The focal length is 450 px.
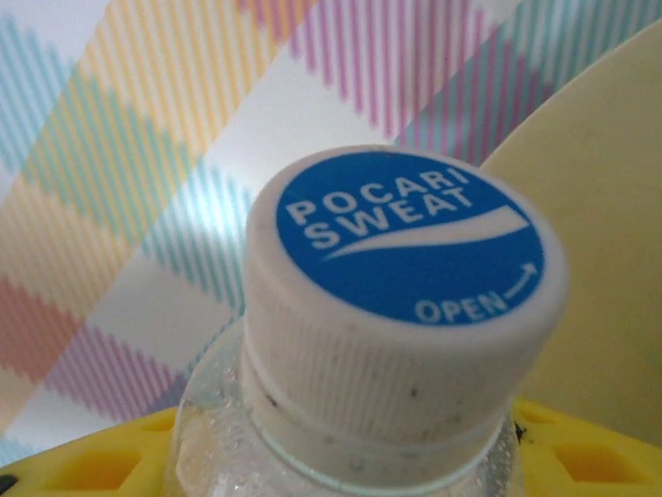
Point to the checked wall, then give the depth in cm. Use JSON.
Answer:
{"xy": [122, 148], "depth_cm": 29.1}

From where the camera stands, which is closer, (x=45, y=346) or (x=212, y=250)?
(x=212, y=250)

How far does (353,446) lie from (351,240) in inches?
1.10

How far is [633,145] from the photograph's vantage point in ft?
0.743

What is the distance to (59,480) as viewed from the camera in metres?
0.065

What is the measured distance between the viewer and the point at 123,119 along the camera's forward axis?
282mm

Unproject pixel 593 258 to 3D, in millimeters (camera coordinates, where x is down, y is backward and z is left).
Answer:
(6, -261, -153)

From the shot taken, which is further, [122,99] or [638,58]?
[122,99]

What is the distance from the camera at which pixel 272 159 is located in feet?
0.967

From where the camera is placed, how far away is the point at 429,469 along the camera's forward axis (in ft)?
0.209

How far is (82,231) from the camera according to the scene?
1.047ft

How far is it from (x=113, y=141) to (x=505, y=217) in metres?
0.281

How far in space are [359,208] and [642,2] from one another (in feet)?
0.930

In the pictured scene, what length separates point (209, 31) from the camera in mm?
259

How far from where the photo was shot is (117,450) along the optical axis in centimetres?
7.1

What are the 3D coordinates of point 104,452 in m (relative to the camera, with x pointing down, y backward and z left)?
(0.032, -0.071, 0.036)

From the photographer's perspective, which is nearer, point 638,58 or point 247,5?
point 638,58

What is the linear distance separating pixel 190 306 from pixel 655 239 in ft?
1.022
